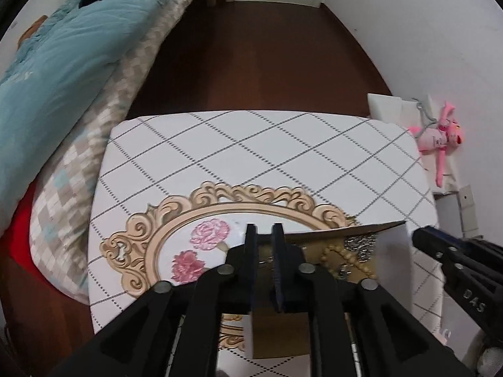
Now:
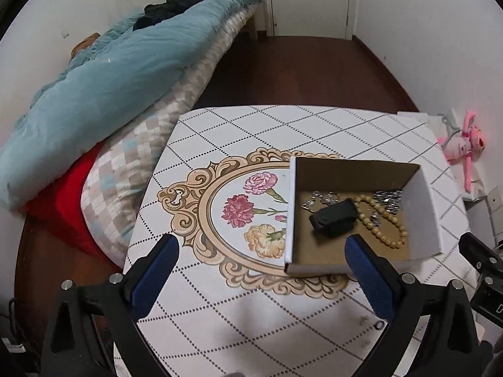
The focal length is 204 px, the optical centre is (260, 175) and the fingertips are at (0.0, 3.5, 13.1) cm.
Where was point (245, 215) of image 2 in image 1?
[196, 276]
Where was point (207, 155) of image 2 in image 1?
[144, 194]
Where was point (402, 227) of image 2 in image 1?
[374, 275]
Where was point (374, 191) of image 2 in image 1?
[346, 237]
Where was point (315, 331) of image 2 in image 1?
[282, 375]
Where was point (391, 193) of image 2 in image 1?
[365, 238]
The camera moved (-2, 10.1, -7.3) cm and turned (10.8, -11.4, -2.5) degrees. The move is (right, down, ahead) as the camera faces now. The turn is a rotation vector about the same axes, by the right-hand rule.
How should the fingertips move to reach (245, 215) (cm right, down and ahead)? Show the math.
Match in image 1: (196, 276)
Lens distortion: too large to triangulate
Depth by eye: about 26.8 cm
Right of the camera = (x - centre x) * depth / focal length = (245 - 260) * 26.8 / 204 = -2.0 cm
Down from the camera = (y - centre y) * depth / focal length = (215 - 175) * 26.8 / 204 = 5.3 cm
Offset = (right, down, depth) - fingertips = (-2.0, 5.3, 26.8) - (0.0, 3.5, 13.1) = (-2.0, 1.8, 13.7) cm
Is that point where the fingertips would close? no
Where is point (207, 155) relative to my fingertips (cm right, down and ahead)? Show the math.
Match in image 1: (144, 194)
Lens distortion: significant, but it mostly cancels in the depth
With the camera's turn undone = (144, 194) rotated by (-10.8, 11.4, 2.5) degrees = (189, 227)
Disparity in y = 227 - 155 = 72 px
Pixels from centre = 227 - 175 = 52 px
Depth = (focal length * move down - pixels from centre * move ahead) / disparity = (204 * 10.1 - 52 * (-7.3)) / 72 = (2060.4 - (-379.6)) / 72 = 2440 / 72 = 33.9 cm
Right of the camera: about -9.0 cm
Down from the camera: about -3.5 cm
Offset = (right, down, depth) - fingertips = (-9.0, -3.5, 33.9) - (0.0, 3.5, 13.1) = (-9.0, -7.0, 20.8) cm
Is that point where the fingertips would close? no
